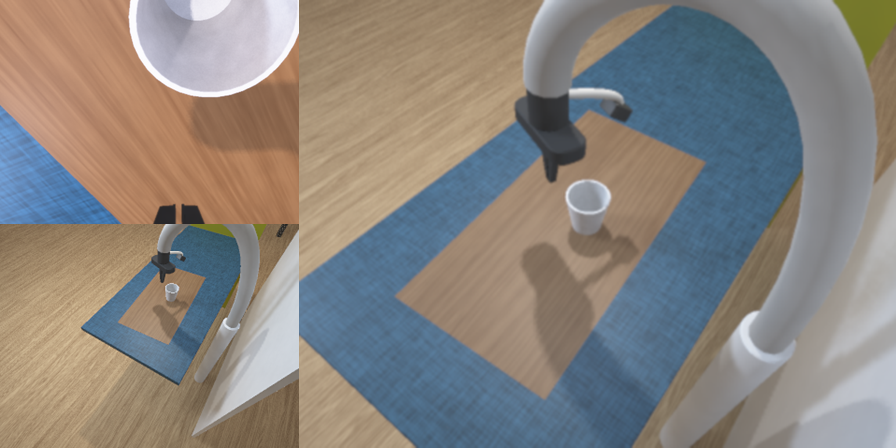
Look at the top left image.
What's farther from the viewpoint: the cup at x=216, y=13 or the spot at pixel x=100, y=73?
the spot at pixel x=100, y=73
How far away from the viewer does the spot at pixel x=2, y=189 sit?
0.331 metres
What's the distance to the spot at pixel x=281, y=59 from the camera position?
0.156 metres
